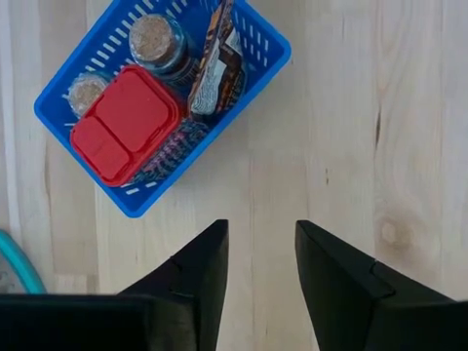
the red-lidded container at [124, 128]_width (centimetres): 4.6
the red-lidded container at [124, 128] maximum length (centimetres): 6.5
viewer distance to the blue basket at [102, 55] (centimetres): 22.7
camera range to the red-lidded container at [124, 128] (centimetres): 18.2
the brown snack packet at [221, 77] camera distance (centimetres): 20.7
